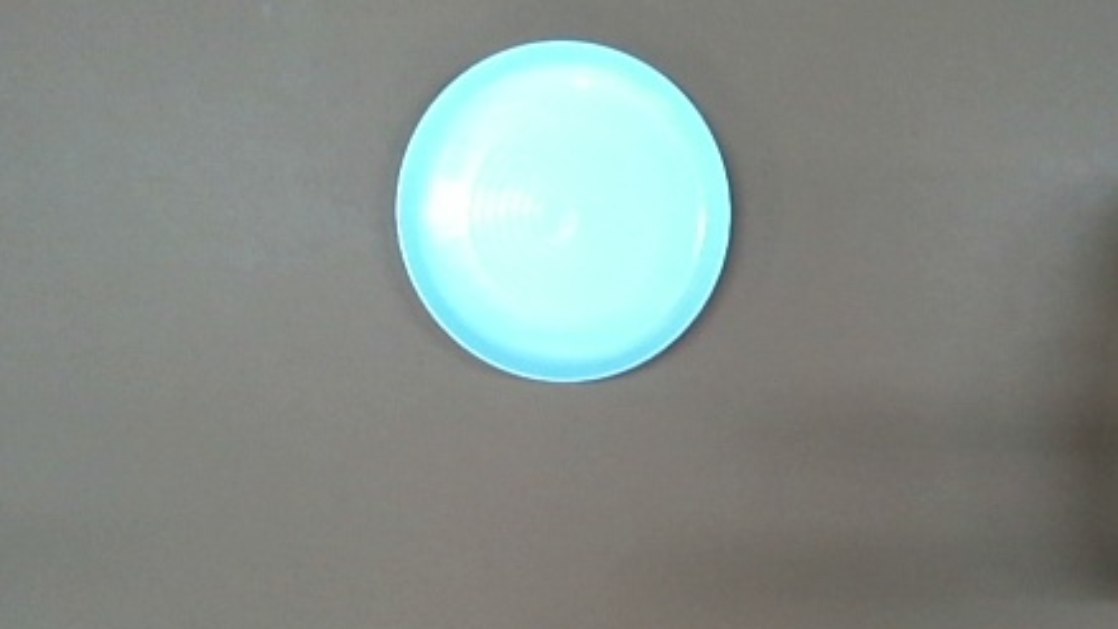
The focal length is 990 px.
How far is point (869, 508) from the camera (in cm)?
59.8
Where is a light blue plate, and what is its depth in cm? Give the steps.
Pixel: (564, 197)
Edges: (564, 42), (564, 380)
Size in the image = 380 - 42 = 338 px
Actual size ≈ 18.6 cm
Depth = focal length · actual size / size in the image = 990 · 18.6 / 338 = 54.5 cm
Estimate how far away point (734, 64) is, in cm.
55.5
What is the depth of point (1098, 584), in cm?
61.0
